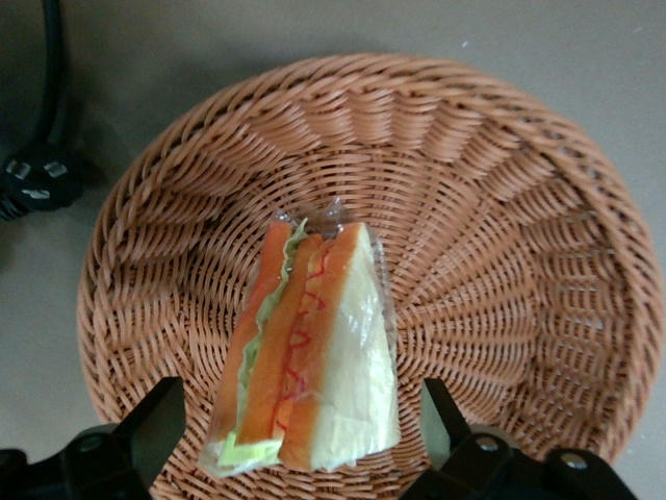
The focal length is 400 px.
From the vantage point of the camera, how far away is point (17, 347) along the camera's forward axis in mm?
269

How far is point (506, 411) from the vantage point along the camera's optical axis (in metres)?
0.257

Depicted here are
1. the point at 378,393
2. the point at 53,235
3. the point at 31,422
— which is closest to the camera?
the point at 378,393

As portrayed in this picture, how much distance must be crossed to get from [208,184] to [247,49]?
7.7cm

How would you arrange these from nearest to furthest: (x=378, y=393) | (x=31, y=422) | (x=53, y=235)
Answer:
(x=378, y=393) → (x=53, y=235) → (x=31, y=422)

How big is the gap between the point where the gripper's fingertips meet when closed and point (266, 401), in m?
0.031

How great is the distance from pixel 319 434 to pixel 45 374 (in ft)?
0.803

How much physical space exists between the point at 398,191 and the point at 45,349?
254 millimetres

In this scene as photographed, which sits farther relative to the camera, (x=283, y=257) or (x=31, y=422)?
(x=31, y=422)

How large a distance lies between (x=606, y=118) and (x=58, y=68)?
0.299m

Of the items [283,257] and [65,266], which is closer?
[283,257]

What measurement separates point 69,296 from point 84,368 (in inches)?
2.72

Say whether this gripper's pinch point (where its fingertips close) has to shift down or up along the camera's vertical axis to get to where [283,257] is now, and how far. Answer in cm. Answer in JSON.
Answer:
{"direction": "up", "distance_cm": 5.1}

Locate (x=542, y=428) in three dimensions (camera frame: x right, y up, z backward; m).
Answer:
(0.123, -0.103, -0.239)

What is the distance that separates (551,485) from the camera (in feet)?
0.312

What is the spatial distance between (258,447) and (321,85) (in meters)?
0.138

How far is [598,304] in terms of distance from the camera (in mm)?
205

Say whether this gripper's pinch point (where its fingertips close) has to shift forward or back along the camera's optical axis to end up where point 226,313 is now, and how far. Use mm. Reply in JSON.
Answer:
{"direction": "forward", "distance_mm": 80}

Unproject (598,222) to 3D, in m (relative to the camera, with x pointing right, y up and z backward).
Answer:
(0.119, 0.015, -0.182)

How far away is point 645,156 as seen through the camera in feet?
0.738

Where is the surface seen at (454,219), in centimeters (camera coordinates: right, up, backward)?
(6.5, 2.0, -22.2)

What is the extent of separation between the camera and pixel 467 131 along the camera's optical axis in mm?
186

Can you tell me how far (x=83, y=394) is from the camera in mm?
279

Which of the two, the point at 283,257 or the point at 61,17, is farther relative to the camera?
the point at 61,17

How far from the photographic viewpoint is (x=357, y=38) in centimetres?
21.2

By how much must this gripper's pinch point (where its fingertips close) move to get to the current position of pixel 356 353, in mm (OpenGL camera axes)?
(21, 12, -2)

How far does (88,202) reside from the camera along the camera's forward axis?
24.0 centimetres
